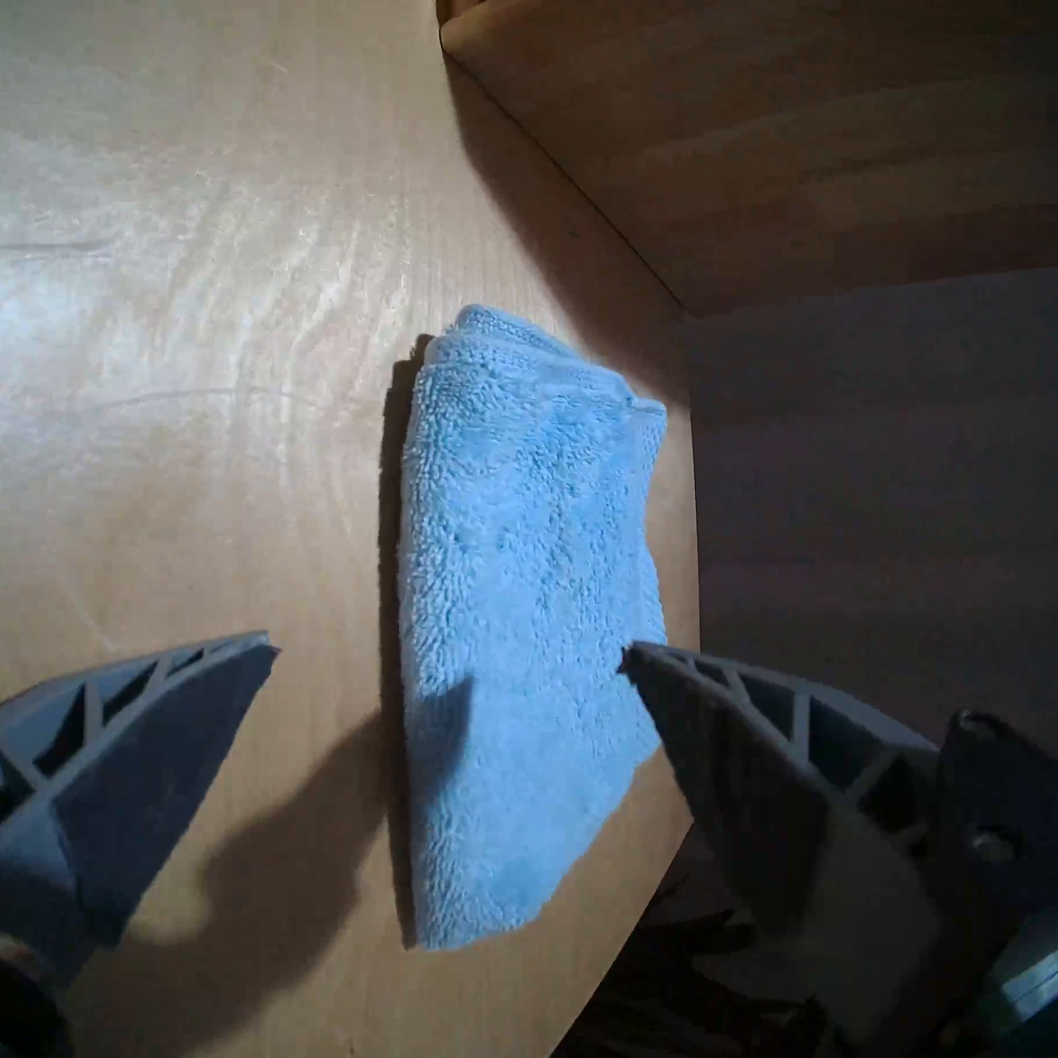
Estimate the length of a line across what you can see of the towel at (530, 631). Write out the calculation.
Real size ~ 20.6 cm
Endpoints: (529, 921), (533, 325)
Size in pixels = sqrt((533 - 529)**2 + (921 - 325)**2) = 596 px
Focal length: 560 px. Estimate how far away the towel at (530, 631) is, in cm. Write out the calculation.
Depth = focal length * real size / size in pixels = 560 * 20.6 / 596 = 19.4 cm
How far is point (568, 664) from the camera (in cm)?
20.8
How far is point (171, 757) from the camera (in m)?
0.077
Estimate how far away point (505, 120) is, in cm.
22.9
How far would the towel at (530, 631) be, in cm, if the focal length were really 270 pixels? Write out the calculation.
Depth = focal length * real size / size in pixels = 270 * 20.6 / 596 = 9.3 cm
